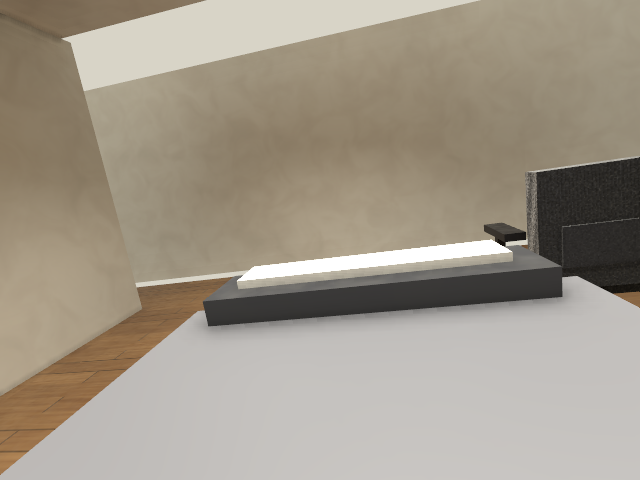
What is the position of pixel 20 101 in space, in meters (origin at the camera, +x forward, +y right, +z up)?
(2.589, -2.354, 1.088)

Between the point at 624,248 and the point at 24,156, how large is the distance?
12.525 feet

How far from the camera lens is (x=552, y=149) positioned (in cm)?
375.3

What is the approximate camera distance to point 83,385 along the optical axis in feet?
7.181

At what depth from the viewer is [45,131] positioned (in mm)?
2762

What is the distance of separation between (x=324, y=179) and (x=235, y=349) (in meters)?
3.979

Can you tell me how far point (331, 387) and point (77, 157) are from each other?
12.129 ft

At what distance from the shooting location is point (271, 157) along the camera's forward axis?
13.857 feet

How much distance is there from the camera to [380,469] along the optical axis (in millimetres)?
161

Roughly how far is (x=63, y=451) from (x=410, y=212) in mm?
4148

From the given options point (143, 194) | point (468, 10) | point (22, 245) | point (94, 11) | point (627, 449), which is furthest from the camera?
point (143, 194)

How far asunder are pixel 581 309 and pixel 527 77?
4.362m

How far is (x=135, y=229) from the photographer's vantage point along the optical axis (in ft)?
15.451

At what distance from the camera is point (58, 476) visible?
0.188 m

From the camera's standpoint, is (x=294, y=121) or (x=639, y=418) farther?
(x=294, y=121)

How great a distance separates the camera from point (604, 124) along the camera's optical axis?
363.1 cm

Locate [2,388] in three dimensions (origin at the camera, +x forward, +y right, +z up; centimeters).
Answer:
(223.6, -215.5, -100.8)

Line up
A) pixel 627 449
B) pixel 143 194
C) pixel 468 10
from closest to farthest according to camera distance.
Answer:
pixel 627 449, pixel 468 10, pixel 143 194

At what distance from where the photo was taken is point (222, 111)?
4191 millimetres

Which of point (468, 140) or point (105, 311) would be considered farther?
point (468, 140)

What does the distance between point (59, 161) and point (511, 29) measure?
4.675 m

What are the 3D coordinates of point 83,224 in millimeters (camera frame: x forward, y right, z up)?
(3014, -2163, 142)
